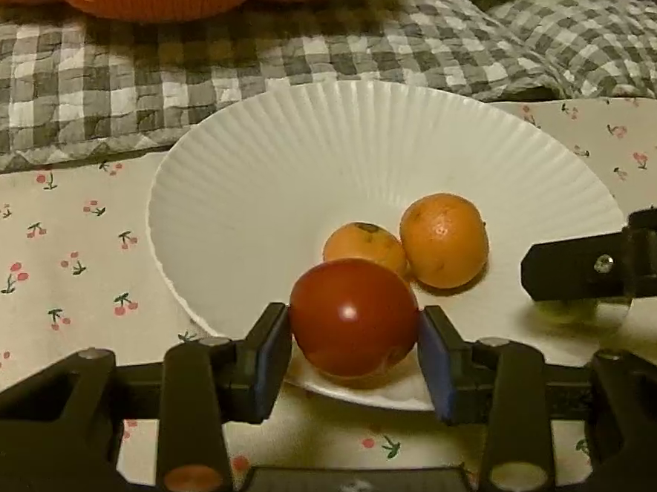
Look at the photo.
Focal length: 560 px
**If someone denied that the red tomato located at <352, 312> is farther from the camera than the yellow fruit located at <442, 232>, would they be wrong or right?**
right

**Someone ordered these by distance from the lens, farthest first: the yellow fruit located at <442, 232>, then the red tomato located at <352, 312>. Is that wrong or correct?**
correct

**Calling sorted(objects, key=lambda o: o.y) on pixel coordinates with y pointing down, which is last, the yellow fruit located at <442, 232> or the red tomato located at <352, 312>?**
the red tomato

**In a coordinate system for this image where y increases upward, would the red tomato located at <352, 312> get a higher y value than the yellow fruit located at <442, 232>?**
no

